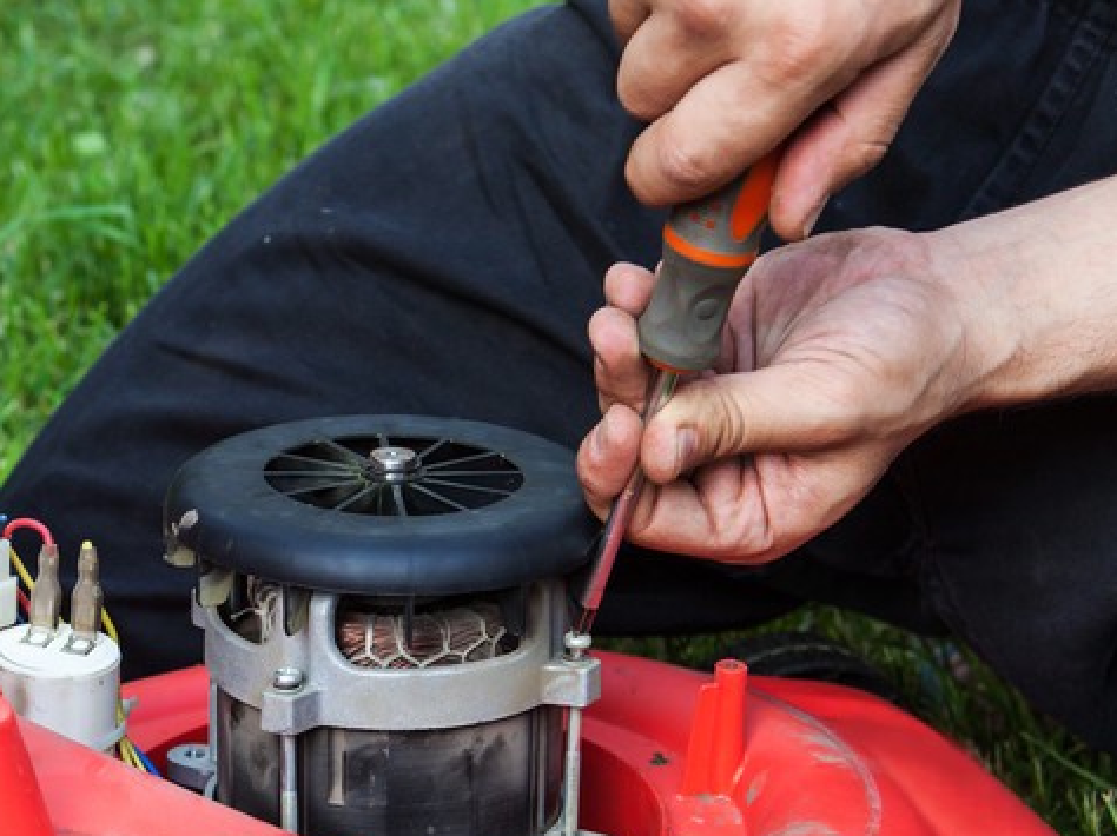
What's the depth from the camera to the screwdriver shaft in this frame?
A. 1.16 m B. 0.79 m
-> A.
